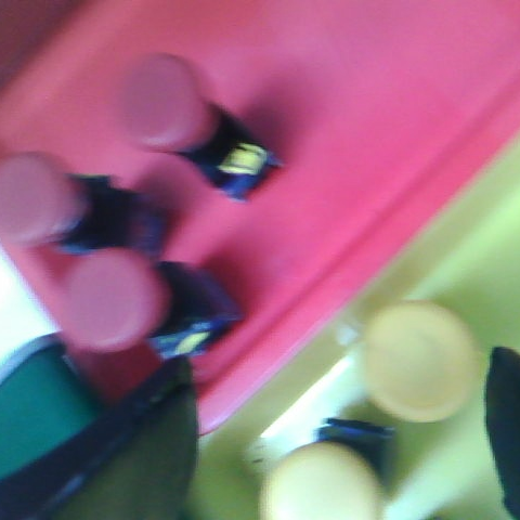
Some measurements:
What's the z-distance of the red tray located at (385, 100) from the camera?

It's about 264 mm away.

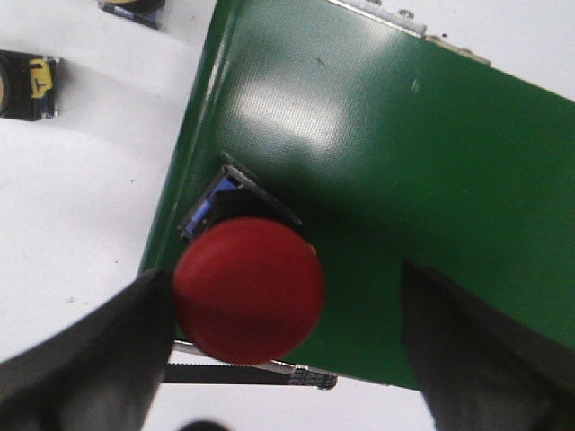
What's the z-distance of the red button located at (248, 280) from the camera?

It's about 118 mm away.

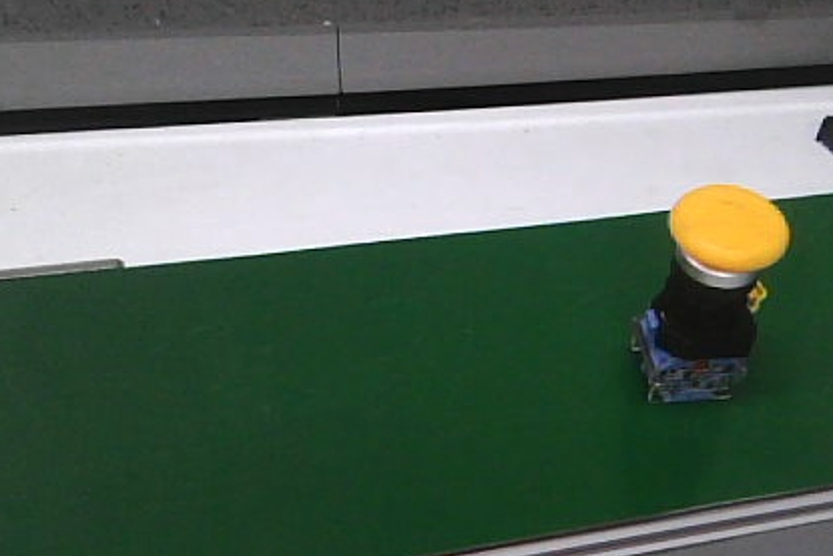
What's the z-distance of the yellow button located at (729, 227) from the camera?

It's about 304 mm away.

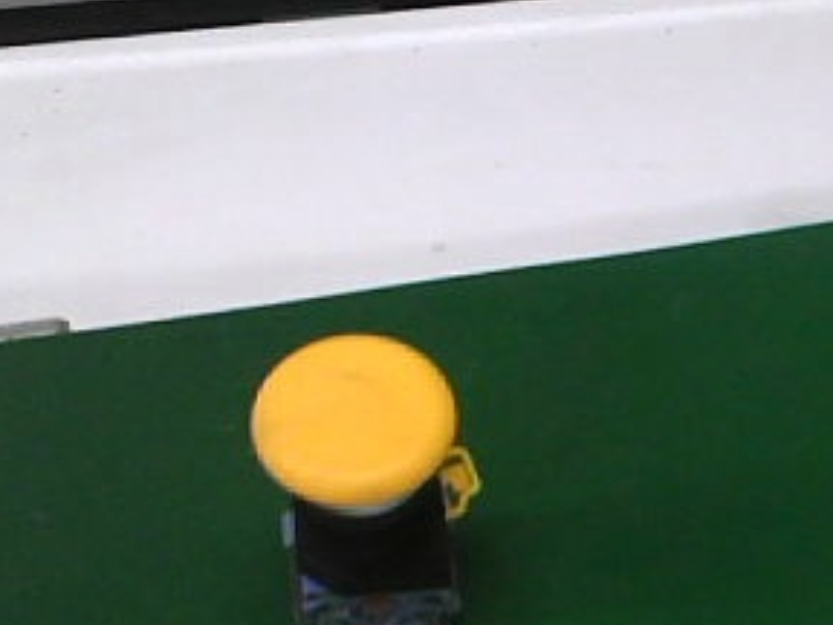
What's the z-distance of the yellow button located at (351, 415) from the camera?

It's about 270 mm away.

